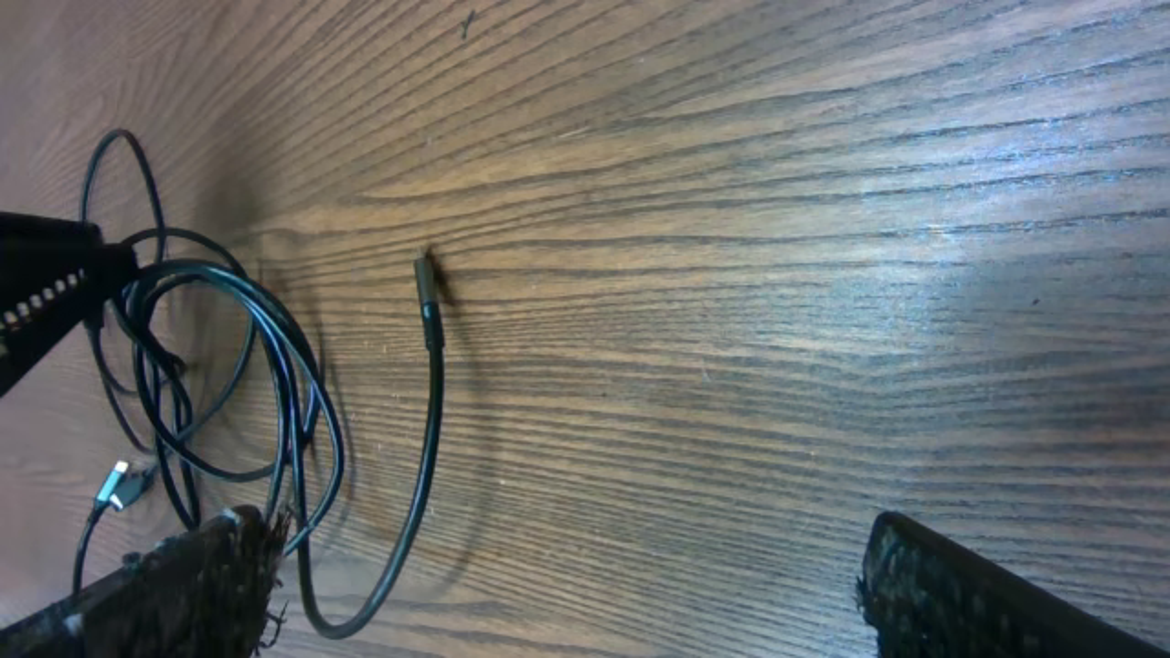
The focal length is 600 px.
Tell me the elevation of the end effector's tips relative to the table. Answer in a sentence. To bring its tips level with the table, the hand must descend 3.3 inches.
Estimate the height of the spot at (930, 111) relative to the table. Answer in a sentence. Measured up from the table, the spot at (930, 111) is at 0.0 inches.
